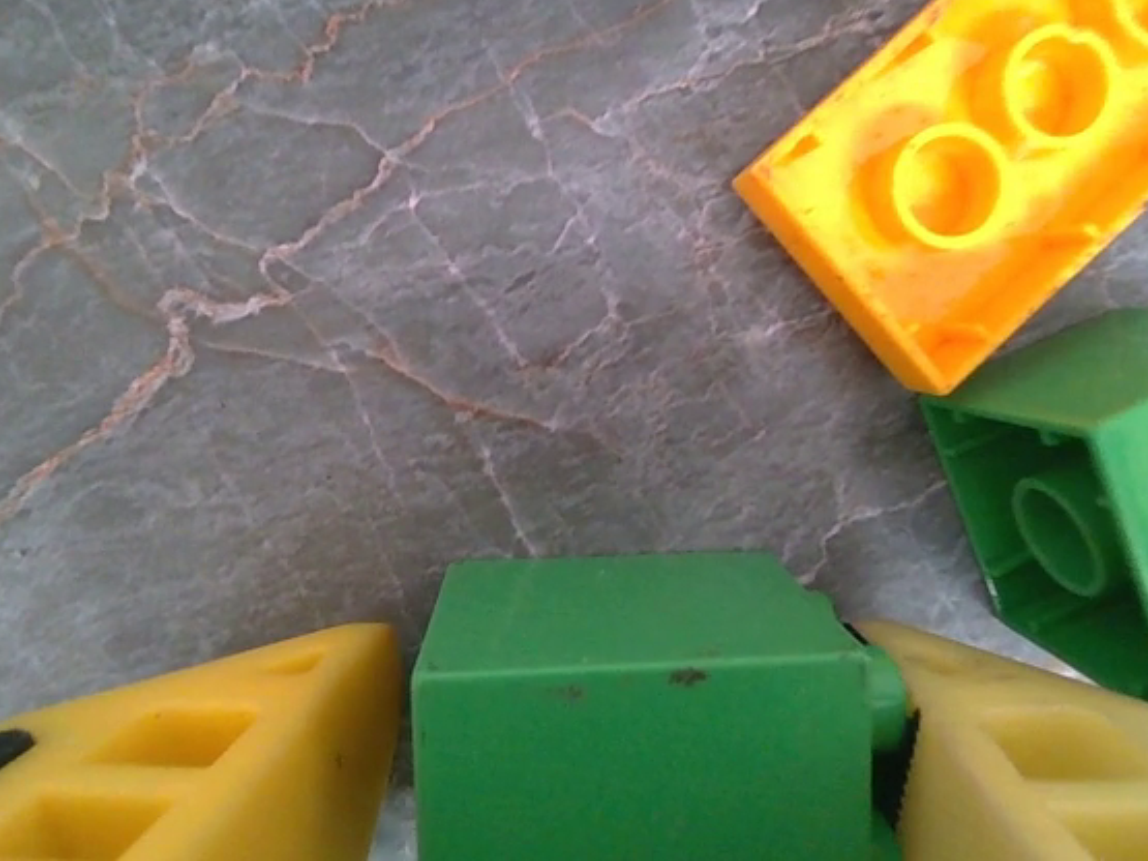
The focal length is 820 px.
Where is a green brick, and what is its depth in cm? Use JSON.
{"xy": [633, 706], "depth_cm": 6.6}
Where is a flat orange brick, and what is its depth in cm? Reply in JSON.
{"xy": [1016, 96], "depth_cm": 8.9}
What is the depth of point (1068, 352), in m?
0.091
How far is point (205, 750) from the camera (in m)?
0.071
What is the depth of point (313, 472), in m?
0.094
